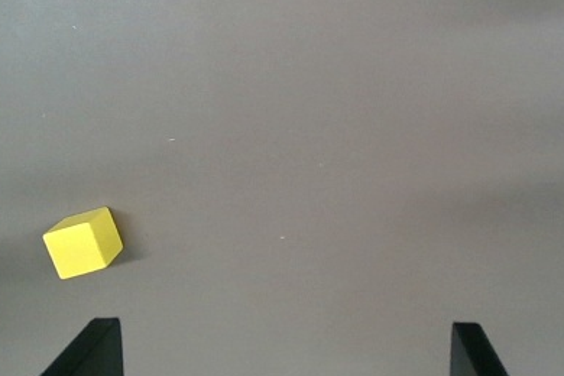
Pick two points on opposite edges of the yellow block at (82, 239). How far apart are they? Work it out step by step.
Physical span ≈ 5.8 cm
Edges: (74, 216), (93, 270)
Apparent span = √((93 - 74)² + (270 - 216)²) = 57 px
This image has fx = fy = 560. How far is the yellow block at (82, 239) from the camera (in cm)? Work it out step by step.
Depth = focal length × physical span / apparent span = 560 × 5.8 / 57 = 57.0 cm
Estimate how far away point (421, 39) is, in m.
0.55
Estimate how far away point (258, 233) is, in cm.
58.7
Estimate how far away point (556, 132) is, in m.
0.56
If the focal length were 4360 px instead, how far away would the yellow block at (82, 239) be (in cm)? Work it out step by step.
Depth = focal length × physical span / apparent span = 4360 × 5.8 / 57 = 443.6 cm
